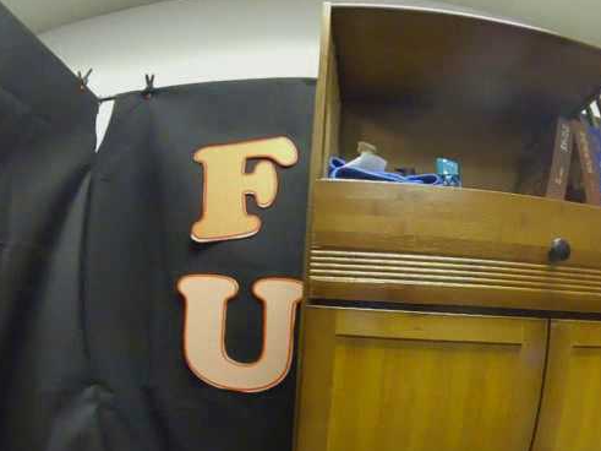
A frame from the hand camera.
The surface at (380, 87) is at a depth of 73.4cm.
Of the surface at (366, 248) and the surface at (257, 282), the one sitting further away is the surface at (257, 282).
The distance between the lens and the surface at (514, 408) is 29.8cm.
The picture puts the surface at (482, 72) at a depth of 62.6cm.
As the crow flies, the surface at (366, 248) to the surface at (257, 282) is 63.2cm.
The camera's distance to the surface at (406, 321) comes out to 33.0cm.
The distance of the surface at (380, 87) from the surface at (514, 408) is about 67.3cm.
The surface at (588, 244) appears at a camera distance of 32.8cm.
